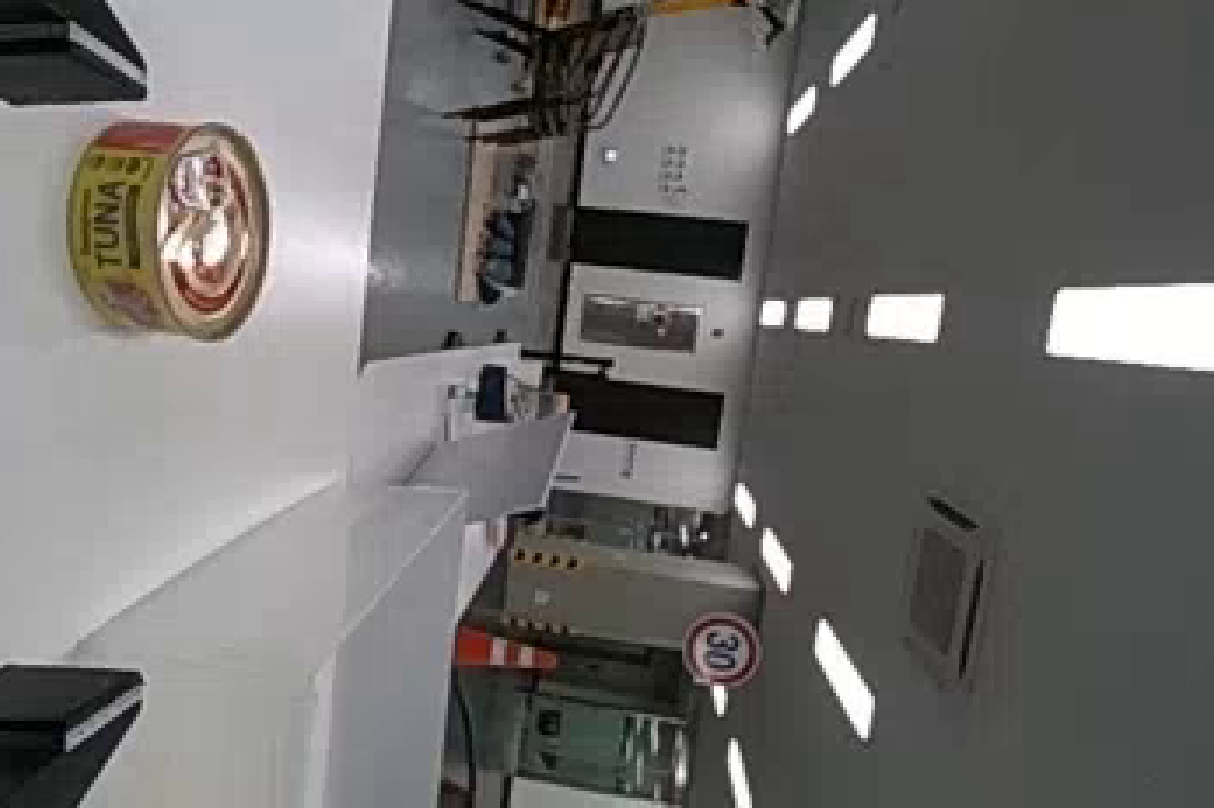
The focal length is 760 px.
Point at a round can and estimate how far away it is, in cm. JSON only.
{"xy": [173, 215], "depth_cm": 24.6}
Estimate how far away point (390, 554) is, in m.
0.38
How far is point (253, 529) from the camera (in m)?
0.41
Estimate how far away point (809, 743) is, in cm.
549.7
